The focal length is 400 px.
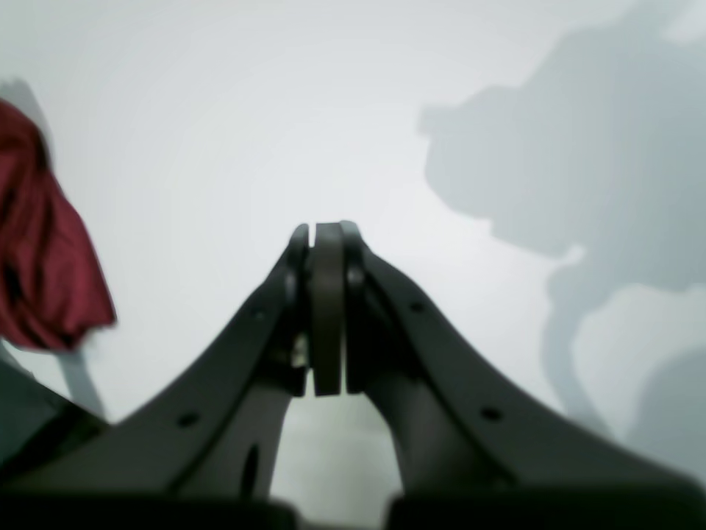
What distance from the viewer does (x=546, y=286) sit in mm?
168

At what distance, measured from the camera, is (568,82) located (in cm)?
14.5

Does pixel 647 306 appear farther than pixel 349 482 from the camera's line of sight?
No

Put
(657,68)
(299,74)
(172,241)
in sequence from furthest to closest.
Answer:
1. (172,241)
2. (299,74)
3. (657,68)

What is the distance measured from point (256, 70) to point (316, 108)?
0.127 feet

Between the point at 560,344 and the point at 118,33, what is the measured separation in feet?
0.929

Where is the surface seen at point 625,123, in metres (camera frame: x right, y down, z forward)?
(0.093, -0.048, 0.142)

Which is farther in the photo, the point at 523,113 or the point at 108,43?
the point at 108,43

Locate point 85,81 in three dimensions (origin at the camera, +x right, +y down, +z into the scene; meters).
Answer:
(-0.172, -0.118, 0.249)

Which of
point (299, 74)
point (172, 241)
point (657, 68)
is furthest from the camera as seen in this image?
point (172, 241)

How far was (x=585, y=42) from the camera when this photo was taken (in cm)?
14.0

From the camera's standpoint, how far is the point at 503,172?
0.532ft

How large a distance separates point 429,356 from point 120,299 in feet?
0.986

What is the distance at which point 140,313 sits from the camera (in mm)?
296

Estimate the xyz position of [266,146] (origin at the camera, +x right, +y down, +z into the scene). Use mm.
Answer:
(-45, -61, 206)

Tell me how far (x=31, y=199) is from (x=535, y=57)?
0.345 m

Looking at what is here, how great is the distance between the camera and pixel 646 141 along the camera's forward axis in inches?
5.56

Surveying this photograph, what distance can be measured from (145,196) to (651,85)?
26.2 cm

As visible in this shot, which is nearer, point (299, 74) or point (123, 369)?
point (299, 74)

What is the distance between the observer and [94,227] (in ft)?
0.944

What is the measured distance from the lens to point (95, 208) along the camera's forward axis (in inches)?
11.03

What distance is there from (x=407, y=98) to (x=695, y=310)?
0.133m

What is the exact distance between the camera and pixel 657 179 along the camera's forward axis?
0.468 feet
